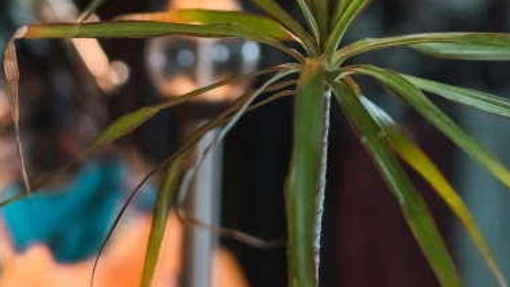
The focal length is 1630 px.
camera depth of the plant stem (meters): 0.88
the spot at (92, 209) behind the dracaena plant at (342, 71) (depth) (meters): 0.47
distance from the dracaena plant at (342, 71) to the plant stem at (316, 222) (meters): 0.09
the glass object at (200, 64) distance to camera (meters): 1.29
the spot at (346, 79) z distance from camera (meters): 0.92
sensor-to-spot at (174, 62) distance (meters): 1.29
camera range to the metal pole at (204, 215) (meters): 1.28
